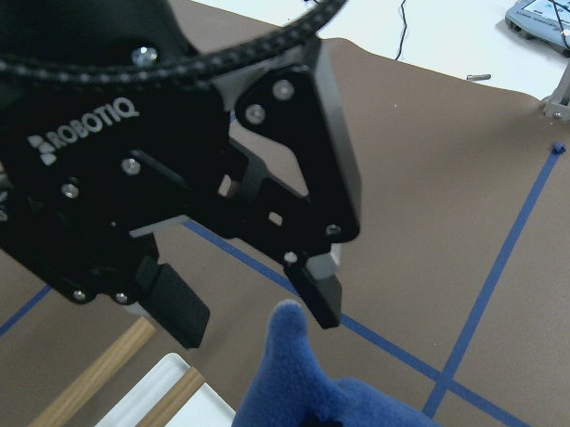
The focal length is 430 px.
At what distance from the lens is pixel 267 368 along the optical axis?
16.5 cm

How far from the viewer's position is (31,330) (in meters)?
0.46

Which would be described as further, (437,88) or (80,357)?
(437,88)

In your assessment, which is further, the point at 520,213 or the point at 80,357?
the point at 520,213

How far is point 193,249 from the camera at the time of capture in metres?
0.50

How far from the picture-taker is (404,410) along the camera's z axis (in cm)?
16.3

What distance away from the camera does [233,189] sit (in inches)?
5.91

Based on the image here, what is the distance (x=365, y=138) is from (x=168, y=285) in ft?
1.43

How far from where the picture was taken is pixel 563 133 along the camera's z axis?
531 mm

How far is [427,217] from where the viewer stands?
48.3 cm

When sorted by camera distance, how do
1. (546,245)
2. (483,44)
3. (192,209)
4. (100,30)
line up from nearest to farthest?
(100,30) < (192,209) < (546,245) < (483,44)

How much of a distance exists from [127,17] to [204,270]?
0.39m

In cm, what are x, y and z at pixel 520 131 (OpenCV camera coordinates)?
(29.8, -10.4, 54.2)

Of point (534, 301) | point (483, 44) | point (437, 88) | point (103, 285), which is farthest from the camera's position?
point (483, 44)

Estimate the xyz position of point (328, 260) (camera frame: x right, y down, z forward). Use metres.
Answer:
(0.016, 0.017, 0.159)

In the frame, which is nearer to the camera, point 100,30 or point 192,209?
point 100,30

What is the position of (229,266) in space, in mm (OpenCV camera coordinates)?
(-61, 59, 476)

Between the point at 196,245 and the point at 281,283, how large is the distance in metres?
0.11

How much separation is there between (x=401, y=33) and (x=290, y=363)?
2.832 ft

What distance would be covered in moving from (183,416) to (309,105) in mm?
360

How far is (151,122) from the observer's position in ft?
0.39

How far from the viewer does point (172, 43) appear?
11.4 cm
